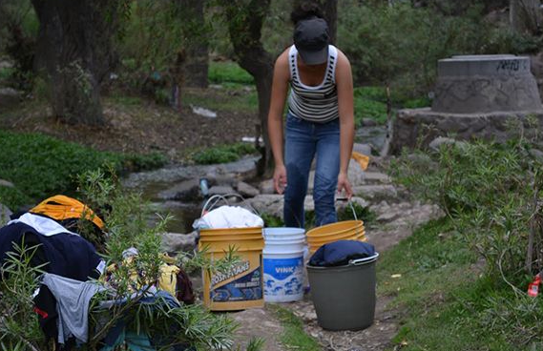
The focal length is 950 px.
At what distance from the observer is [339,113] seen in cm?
634

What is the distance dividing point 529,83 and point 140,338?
983 centimetres

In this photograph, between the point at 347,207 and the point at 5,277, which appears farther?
the point at 347,207

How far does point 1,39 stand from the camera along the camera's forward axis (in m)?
21.7

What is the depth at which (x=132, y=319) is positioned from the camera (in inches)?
152

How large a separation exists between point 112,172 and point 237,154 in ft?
40.9

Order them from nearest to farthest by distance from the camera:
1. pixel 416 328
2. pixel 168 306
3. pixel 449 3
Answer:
pixel 168 306 → pixel 416 328 → pixel 449 3

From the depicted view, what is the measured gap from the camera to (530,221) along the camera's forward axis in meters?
4.80

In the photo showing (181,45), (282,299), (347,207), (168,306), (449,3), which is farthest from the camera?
(449,3)

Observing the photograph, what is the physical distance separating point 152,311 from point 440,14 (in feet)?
70.6

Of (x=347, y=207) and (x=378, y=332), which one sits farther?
(x=347, y=207)

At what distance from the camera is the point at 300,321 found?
574 centimetres

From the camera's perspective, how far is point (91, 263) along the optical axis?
415 centimetres

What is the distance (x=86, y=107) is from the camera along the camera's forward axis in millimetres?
17413

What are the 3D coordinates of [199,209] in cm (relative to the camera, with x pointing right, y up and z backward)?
(-89, -42, -1181)

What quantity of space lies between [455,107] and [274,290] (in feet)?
23.8

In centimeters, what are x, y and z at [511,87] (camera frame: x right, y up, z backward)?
(317, 117, -1258)

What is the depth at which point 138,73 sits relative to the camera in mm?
21054

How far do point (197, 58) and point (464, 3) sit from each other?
7.78 metres

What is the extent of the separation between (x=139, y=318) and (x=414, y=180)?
371 cm

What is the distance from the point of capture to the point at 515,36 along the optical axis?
21.8m

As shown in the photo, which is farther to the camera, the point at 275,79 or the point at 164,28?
the point at 164,28

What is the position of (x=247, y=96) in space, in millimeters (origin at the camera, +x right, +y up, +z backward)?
(-637, 2102, -25394)
